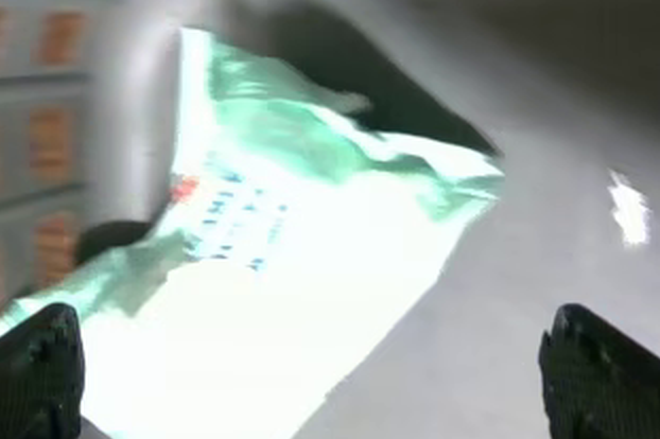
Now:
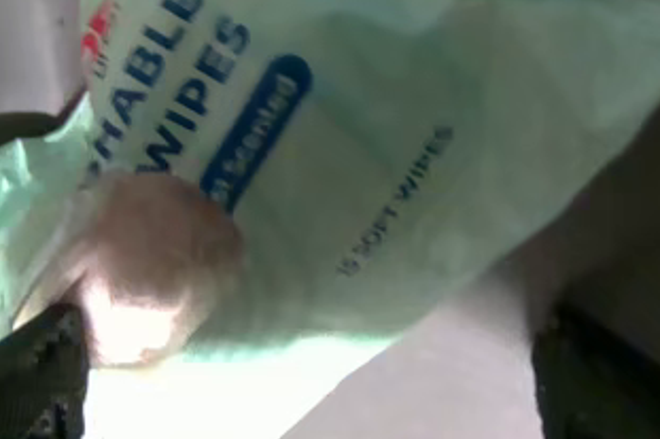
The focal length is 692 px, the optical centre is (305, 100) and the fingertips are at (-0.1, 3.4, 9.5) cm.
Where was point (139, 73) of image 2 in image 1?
[213, 211]
